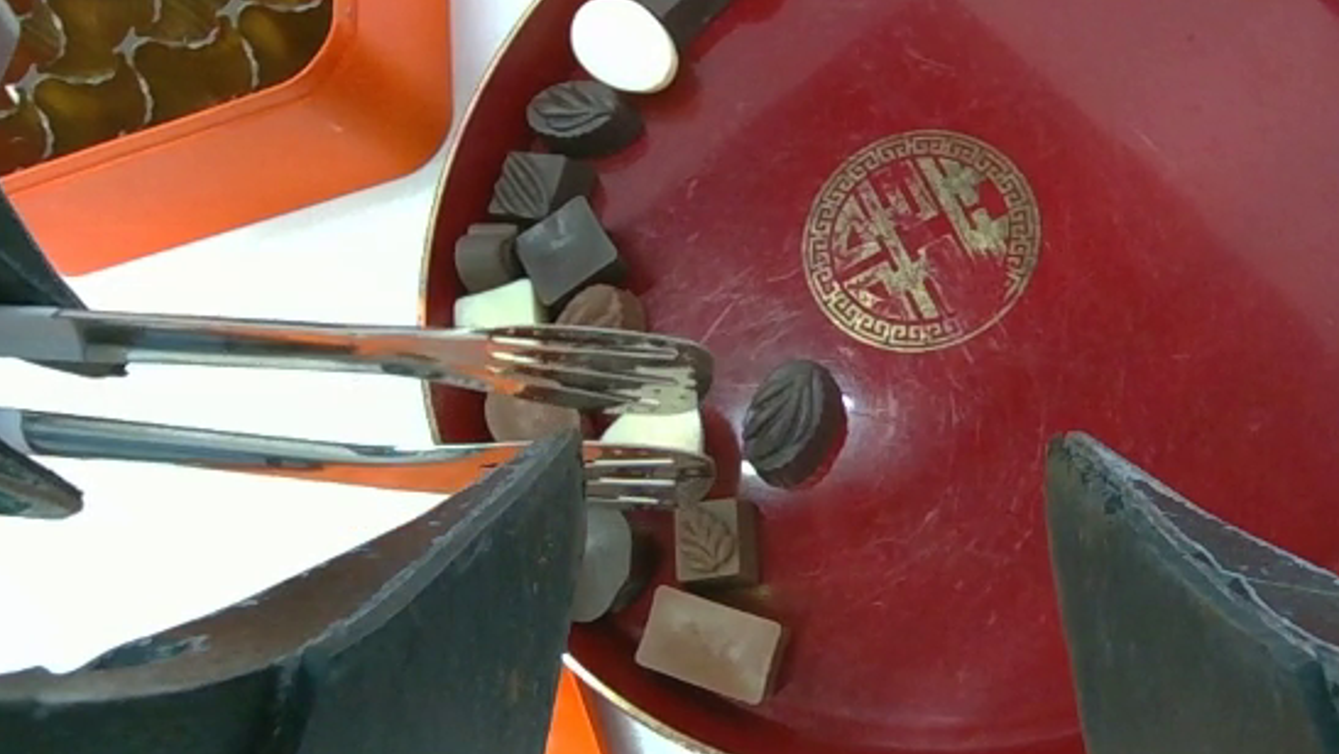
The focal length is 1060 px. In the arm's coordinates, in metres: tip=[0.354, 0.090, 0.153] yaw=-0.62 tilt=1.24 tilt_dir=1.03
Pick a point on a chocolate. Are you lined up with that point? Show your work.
Chocolate: at (794, 410)
Going straight down, the gripper lands at: (939, 570)
Gap right in the image: about -0.037 m
Gap up in the image: about 0.043 m
Image right, in the arm's axes = (cos(yaw), sin(yaw)) = (cos(-0.62), sin(-0.62)) = (0.814, -0.581)
Image up, in the arm's axes = (-sin(yaw), cos(yaw)) = (0.581, 0.814)
Move = gap right * image right + gap up * image up = -0.037 * (0.814, -0.581) + 0.043 * (0.581, 0.814) = (-0.005, 0.056) m
New position = tip + move = (0.354, 0.090) + (-0.005, 0.056) = (0.349, 0.146) m
Length of the move = sqrt((-0.005)^2 + 0.056^2) = 0.056 m
Lined up (within 0.02 m)? 0.056 >= 0.02, so no
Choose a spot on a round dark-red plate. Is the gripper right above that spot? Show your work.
Round dark-red plate: at (1068, 170)
Going straight down, the gripper lands at: (939, 570)
Gap right in the image: about 0.042 m
Gap up in the image: about 0.111 m
Image right, in the arm's axes = (cos(yaw), sin(yaw)) = (cos(-0.62), sin(-0.62)) = (0.814, -0.581)
Image up, in the arm's axes = (-sin(yaw), cos(yaw)) = (0.581, 0.814)
Move = gap right * image right + gap up * image up = 0.042 * (0.814, -0.581) + 0.111 * (0.581, 0.814) = (0.099, 0.066) m
New position = tip + move = (0.354, 0.090) + (0.099, 0.066) = (0.453, 0.156) m
Length of the move = sqrt(0.099^2 + 0.066^2) = 0.119 m
Lined up (within 0.02 m)? 0.119 >= 0.02, so no
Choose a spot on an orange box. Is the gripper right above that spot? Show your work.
Orange box: at (275, 145)
Going straight down, the gripper lands at: (939, 570)
Gap right in the image: about -0.207 m
Gap up in the image: about 0.139 m
Image right, in the arm's axes = (cos(yaw), sin(yaw)) = (cos(-0.62), sin(-0.62)) = (0.814, -0.581)
Image up, in the arm's axes = (-sin(yaw), cos(yaw)) = (0.581, 0.814)
Move = gap right * image right + gap up * image up = -0.207 * (0.814, -0.581) + 0.139 * (0.581, 0.814) = (-0.088, 0.233) m
New position = tip + move = (0.354, 0.090) + (-0.088, 0.233) = (0.266, 0.323) m
Length of the move = sqrt((-0.088)^2 + 0.233^2) = 0.249 m
Lined up (within 0.02 m)? 0.249 >= 0.02, so no
